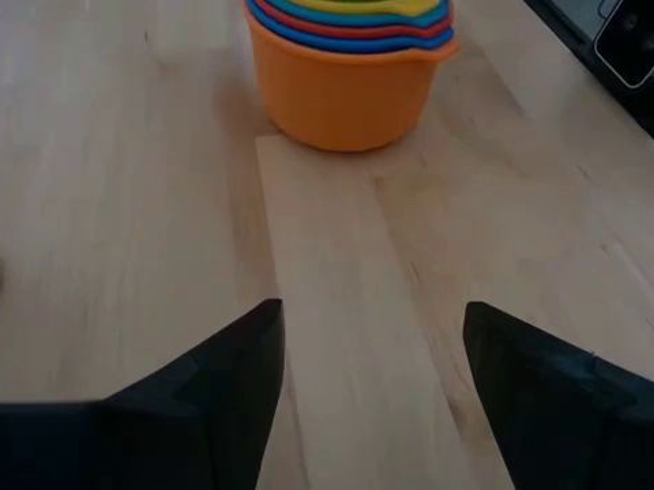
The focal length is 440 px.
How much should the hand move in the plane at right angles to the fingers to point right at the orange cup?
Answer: left by 10 millimetres, then up by 52 millimetres
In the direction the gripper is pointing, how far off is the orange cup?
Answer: approx. 80 millimetres
